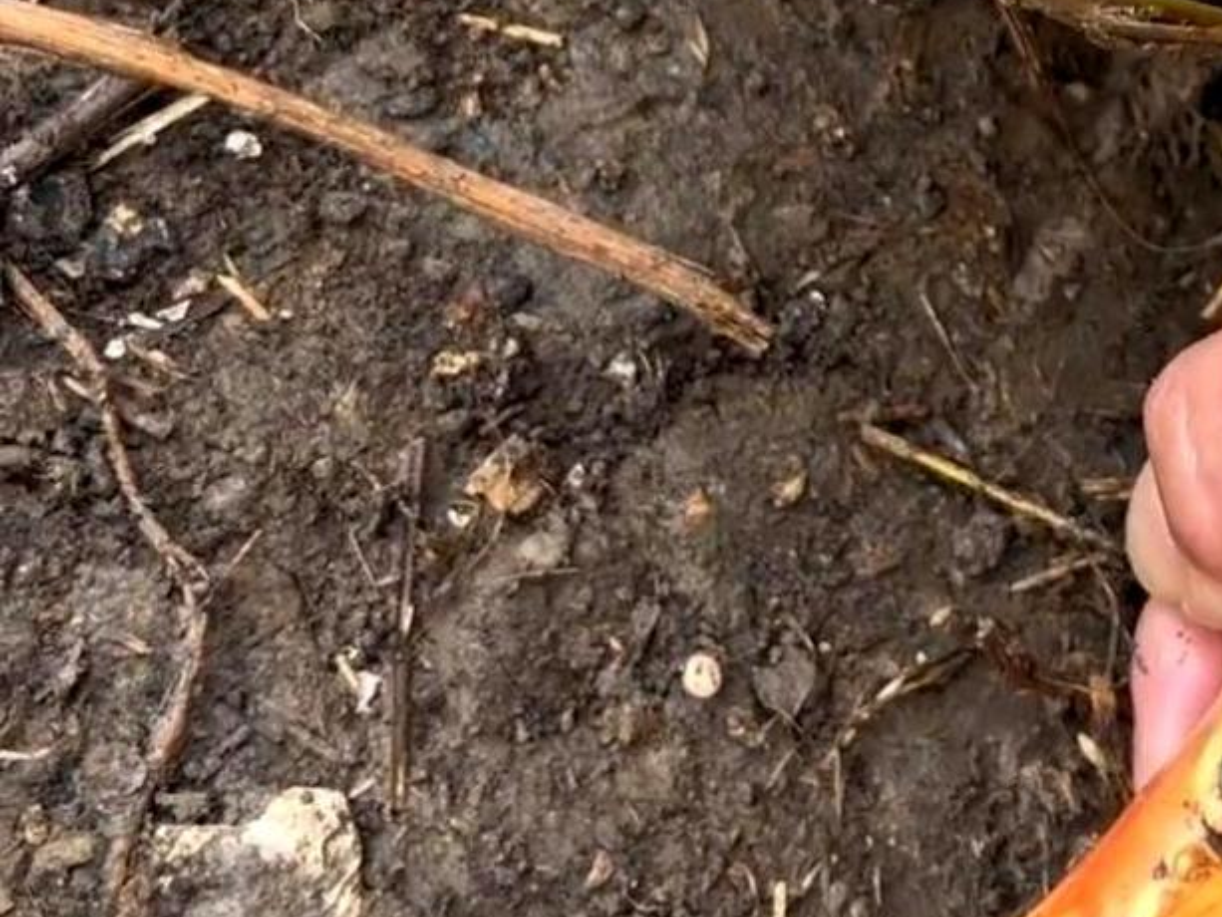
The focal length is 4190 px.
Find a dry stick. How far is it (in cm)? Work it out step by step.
Position in the image: (407, 630)
Opposite edges: (395, 814), (421, 437)
Apparent size = √((421 − 395)² + (814 − 437)²) = 378 px
Actual size ≈ 4.0 cm
Distance = focal length × actual size / apparent size = 4190 × 4.0 / 378 = 44.3 cm
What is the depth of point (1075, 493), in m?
0.478
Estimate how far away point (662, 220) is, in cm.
47.1
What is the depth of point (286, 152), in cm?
45.9
